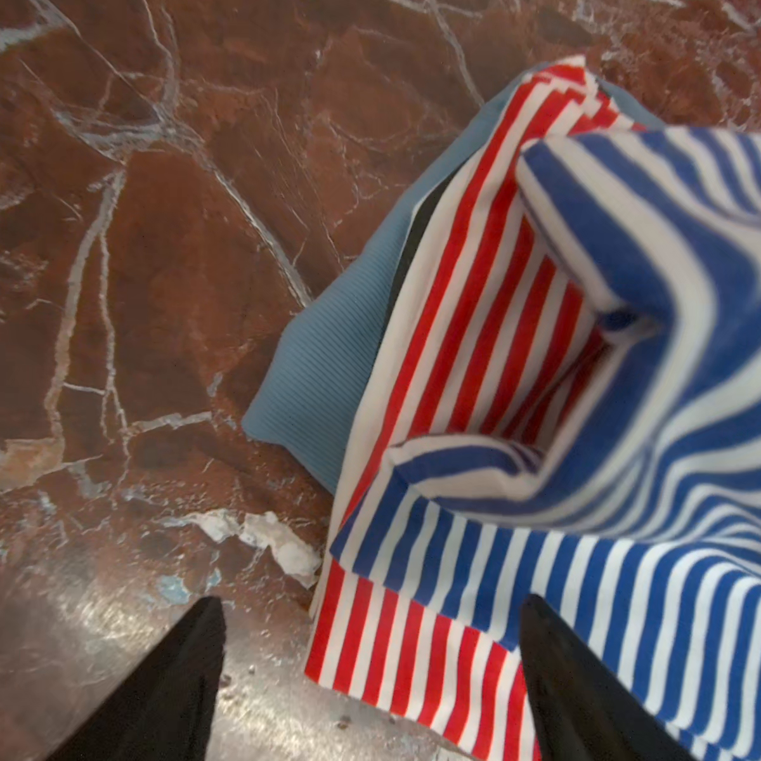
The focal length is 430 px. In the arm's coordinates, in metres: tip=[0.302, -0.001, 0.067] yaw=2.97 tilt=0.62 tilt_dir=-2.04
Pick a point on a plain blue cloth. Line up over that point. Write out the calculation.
Plain blue cloth: at (304, 405)
Going straight down, the gripper lands at: (347, 575)
Error right in the image ≈ -0.011 m
Error up in the image ≈ 0.047 m
Image right, in the arm's axes = (cos(yaw), sin(yaw)) = (cos(2.97), sin(2.97)) = (-0.985, 0.171)
Image up, in the arm's axes = (-sin(yaw), cos(yaw)) = (-0.171, -0.985)
Move = error right × image right + error up × image up = -0.011 × (-0.985, 0.171) + 0.047 × (-0.171, -0.985) = (0.003, -0.048) m
Target = tip + move = (0.302, -0.001) + (0.003, -0.048) = (0.305, -0.049) m
Distance to move = √(0.003² + (-0.048)²) = 0.048 m
Already lined up (within 0.02 m)? 0.048 ≥ 0.02, so no
